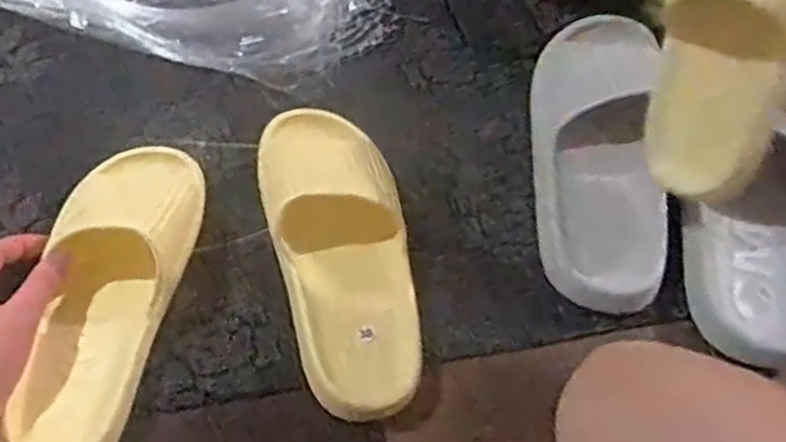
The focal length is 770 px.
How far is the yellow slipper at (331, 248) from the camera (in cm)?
57.4
